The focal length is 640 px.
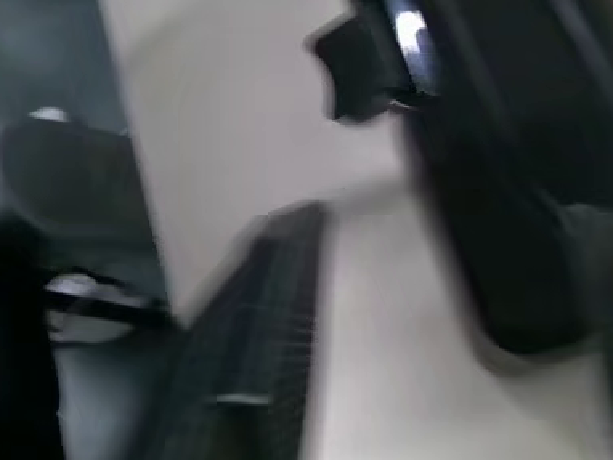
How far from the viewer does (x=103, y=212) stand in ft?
1.38

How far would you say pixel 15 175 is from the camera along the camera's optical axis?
37.1 centimetres

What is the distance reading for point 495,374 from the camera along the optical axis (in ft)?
0.53

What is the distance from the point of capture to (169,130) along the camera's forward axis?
0.729 feet

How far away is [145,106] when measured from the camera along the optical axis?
0.750ft

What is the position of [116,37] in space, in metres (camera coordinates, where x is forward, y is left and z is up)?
(0.244, 0.072, 0.074)

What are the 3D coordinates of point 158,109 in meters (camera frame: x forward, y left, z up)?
(0.227, 0.052, 0.043)

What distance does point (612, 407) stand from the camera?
79 millimetres

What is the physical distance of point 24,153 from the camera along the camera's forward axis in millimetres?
383

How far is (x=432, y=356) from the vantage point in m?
0.16

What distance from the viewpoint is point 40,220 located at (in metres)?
0.38

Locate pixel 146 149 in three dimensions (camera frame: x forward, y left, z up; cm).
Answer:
(22.1, 5.4, 2.8)
